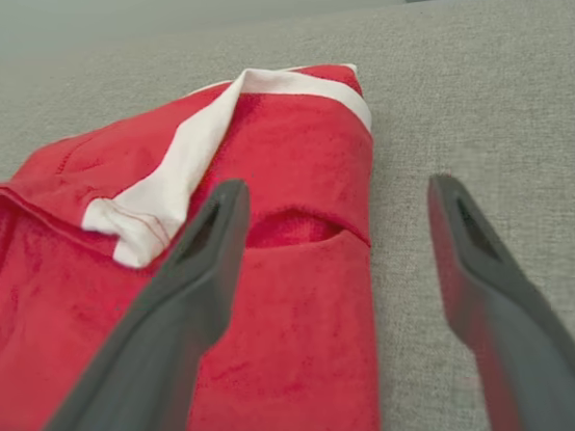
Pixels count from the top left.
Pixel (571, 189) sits 7.8 inches from the camera.
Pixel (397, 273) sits 8.0 inches from the camera.
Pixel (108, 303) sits 7.5 inches from the camera.
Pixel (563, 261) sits 7.2 inches from the camera.
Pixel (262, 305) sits 7.0 inches from the camera.
